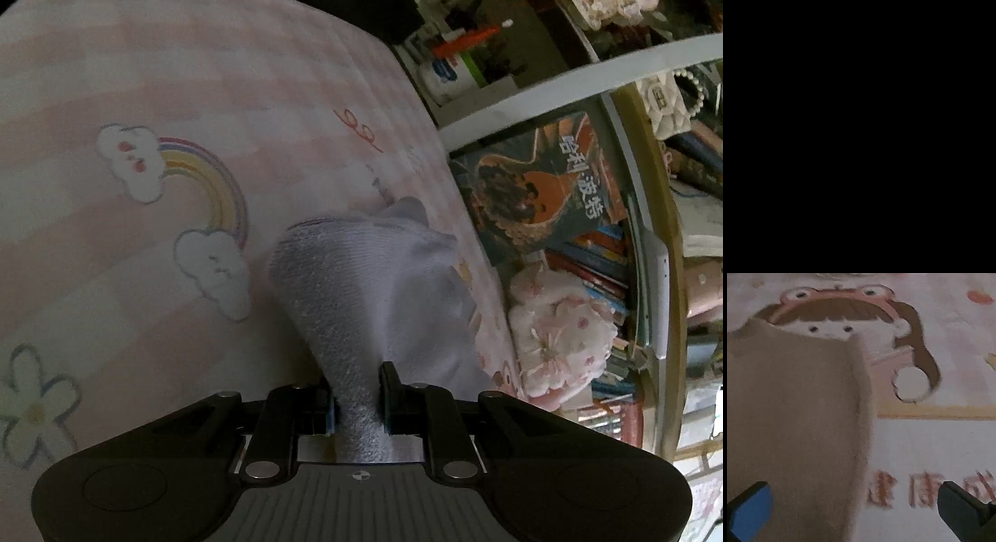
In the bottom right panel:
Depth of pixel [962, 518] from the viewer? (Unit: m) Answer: Looks like 0.105 m.
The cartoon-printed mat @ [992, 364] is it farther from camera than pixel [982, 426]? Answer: Yes.
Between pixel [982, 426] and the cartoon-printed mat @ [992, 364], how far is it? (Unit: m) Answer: Roughly 0.083 m.
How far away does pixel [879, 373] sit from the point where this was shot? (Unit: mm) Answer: About 283 mm from the camera.
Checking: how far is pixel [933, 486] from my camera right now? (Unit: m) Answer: I'd estimate 0.208 m.
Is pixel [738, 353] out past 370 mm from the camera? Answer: No.
